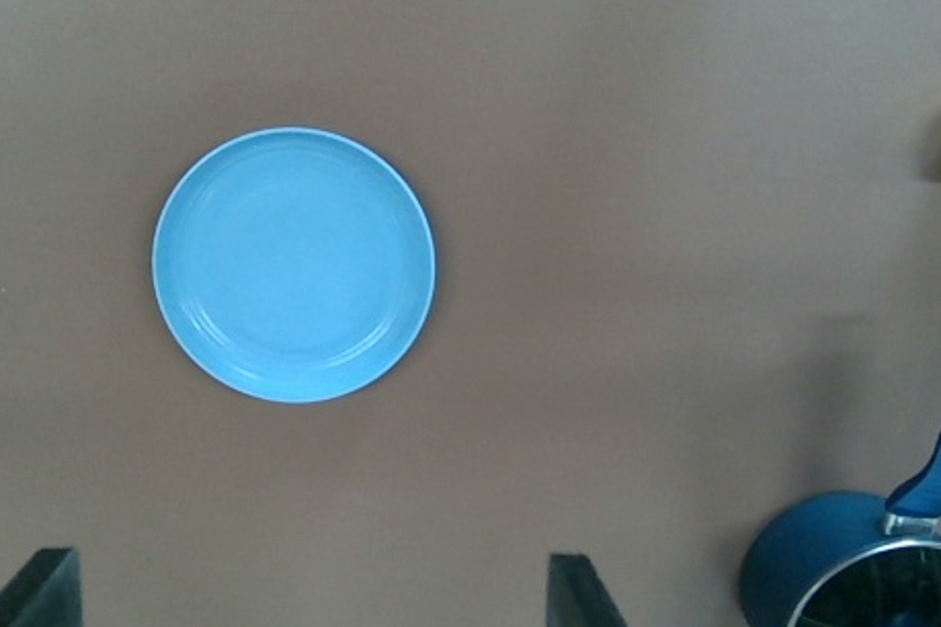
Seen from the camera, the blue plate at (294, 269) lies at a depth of 57.5 centimetres.
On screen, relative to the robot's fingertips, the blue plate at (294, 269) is higher.
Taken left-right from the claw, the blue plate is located 4.3 centimetres to the left.
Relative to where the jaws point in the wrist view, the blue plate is 2.2 centimetres up.
